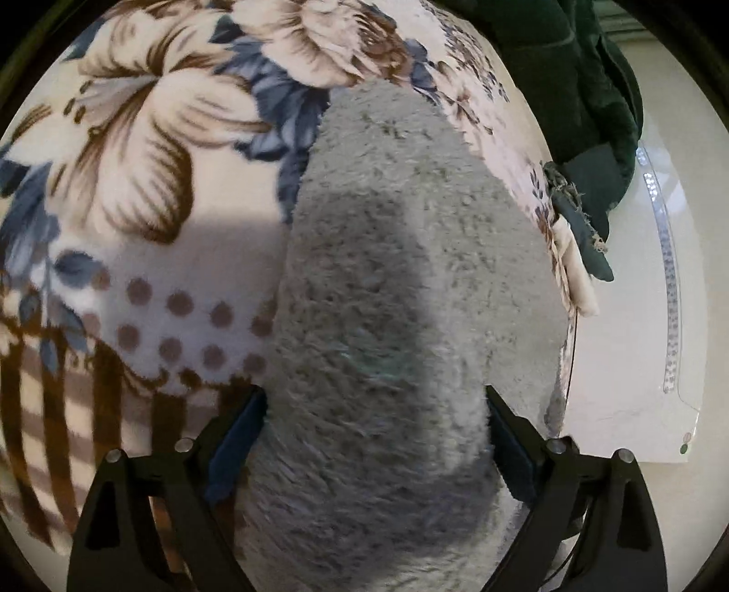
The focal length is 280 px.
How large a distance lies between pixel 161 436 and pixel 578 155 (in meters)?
0.796

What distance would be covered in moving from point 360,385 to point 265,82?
0.560 ft

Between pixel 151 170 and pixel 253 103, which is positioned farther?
pixel 253 103

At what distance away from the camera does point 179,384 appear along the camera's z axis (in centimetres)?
9.9

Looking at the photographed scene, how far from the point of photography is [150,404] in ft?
0.294

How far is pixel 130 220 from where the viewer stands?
0.275ft

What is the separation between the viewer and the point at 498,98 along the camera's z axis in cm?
32.7

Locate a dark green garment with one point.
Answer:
(578, 91)

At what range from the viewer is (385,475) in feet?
0.273

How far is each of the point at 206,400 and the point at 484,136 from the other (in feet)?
1.238

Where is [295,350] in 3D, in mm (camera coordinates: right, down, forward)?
(-26, 16, 105)

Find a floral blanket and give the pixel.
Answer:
(150, 150)

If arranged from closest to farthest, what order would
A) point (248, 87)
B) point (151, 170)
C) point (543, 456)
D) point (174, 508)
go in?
point (174, 508) < point (543, 456) < point (151, 170) < point (248, 87)

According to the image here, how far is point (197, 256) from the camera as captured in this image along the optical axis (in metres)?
0.105

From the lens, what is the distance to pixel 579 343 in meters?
0.590

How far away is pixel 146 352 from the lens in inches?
3.56

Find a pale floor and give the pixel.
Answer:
(697, 501)

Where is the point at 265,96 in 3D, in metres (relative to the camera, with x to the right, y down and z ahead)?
(-0.055, -0.122, 0.117)

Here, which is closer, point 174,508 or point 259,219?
point 174,508

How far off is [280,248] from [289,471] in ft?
0.331
